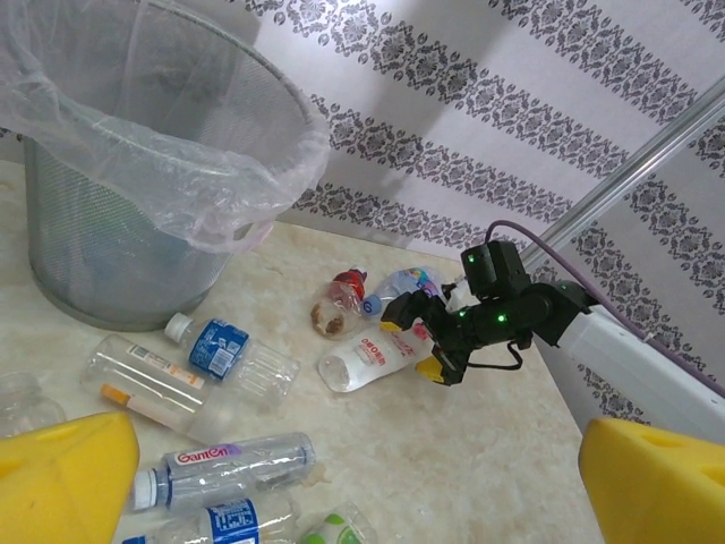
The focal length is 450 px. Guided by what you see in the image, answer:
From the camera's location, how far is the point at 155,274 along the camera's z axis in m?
0.449

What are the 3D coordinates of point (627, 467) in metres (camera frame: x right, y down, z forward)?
(0.049, 0.035, 0.080)

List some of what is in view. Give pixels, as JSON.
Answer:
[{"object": "bin", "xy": [170, 136]}]

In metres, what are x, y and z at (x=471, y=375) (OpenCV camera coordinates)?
(0.208, 0.178, 0.792)

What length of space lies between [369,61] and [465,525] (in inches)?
24.93

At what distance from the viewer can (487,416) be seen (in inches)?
29.40

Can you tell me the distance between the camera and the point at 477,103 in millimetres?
685

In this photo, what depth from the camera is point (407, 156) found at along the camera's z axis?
0.740 metres

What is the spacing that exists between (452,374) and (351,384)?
0.495ft

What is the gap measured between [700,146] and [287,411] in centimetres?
83.7

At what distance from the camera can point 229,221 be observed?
37.4 cm

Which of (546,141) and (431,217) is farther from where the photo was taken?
(431,217)

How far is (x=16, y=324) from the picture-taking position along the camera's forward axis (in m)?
0.464

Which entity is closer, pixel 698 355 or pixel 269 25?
pixel 269 25

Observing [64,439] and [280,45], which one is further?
[280,45]

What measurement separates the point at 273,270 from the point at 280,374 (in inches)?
7.31

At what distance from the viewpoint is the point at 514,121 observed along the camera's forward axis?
730 mm

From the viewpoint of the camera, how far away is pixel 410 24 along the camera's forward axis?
0.564 m
